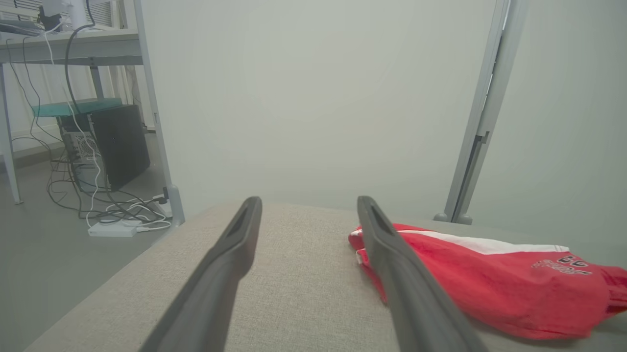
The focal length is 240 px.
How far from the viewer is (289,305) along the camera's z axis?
0.259 metres

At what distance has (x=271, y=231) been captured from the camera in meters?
0.398

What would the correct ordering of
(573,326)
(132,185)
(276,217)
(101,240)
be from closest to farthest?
(573,326), (276,217), (101,240), (132,185)

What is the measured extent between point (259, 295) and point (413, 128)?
600mm

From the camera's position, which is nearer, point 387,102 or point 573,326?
point 573,326

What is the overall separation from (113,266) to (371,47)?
111.9cm

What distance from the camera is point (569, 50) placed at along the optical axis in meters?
0.552

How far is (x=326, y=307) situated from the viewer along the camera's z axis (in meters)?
0.258

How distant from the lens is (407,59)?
61.7 cm

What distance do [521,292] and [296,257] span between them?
0.832ft

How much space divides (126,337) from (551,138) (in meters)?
0.968

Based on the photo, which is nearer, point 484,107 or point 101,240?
point 484,107

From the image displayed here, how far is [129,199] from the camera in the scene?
1272 mm

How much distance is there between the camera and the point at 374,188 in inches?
29.31

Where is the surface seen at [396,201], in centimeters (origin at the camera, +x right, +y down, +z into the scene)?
(25.8, 4.5, 74.9)

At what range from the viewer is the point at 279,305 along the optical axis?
260mm

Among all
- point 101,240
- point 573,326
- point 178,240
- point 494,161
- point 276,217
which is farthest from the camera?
point 101,240

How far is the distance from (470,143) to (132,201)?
1.538 m

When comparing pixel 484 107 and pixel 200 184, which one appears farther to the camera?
pixel 200 184

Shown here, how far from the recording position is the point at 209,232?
0.396m

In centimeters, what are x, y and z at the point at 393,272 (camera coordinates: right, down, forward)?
(2.4, 2.5, 7.1)

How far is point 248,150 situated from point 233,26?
0.348 metres

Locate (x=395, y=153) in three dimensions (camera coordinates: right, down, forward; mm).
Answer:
(237, -98, 702)
